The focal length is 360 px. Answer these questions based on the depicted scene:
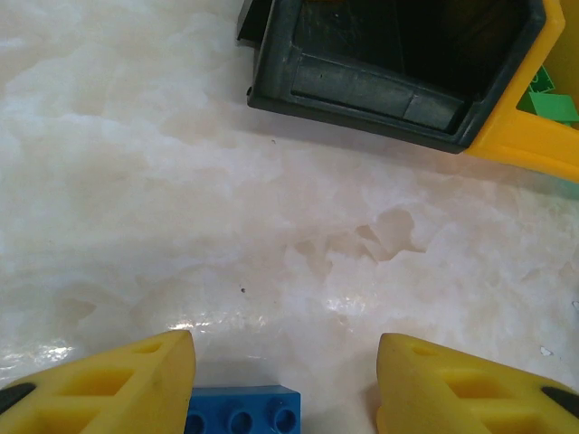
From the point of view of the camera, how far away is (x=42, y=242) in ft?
0.418

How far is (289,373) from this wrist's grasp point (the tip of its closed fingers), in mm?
65

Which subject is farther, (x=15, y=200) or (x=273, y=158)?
(x=273, y=158)

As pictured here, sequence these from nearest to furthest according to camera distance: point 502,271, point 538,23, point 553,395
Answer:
point 553,395
point 538,23
point 502,271

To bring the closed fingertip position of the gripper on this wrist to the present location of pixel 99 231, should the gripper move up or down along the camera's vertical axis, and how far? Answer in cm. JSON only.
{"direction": "up", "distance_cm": 3.0}

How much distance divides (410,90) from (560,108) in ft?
0.451

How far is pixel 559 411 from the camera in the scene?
0.187 ft

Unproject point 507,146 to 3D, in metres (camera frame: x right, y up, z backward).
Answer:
(0.122, 0.041, -0.193)

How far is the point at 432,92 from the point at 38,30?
6.85 inches

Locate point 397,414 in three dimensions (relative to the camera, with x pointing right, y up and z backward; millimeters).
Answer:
(26, -44, -79)

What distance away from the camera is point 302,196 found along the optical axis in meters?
0.175

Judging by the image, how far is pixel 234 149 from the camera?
0.549 feet

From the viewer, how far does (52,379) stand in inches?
2.59

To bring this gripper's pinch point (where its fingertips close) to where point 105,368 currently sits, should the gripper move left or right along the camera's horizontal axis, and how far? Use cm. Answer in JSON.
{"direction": "left", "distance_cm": 3.7}

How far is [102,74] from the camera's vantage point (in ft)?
0.497

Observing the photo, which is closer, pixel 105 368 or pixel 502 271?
pixel 105 368

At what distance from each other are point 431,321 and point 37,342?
0.577 feet

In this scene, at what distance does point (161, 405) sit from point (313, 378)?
3.78 inches

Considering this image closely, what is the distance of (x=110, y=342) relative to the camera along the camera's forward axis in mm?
128

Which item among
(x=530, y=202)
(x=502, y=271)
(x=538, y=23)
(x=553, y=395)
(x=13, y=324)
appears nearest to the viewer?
(x=553, y=395)

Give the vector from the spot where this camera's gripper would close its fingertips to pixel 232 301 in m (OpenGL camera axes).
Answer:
(-0.022, 0.000, -0.055)

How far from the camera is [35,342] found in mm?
119

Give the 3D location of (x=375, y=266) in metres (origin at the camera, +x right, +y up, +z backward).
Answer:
(0.047, -0.024, -0.182)

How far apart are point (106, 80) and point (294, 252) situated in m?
0.112

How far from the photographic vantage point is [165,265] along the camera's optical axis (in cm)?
14.2

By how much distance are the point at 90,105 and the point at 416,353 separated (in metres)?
0.150
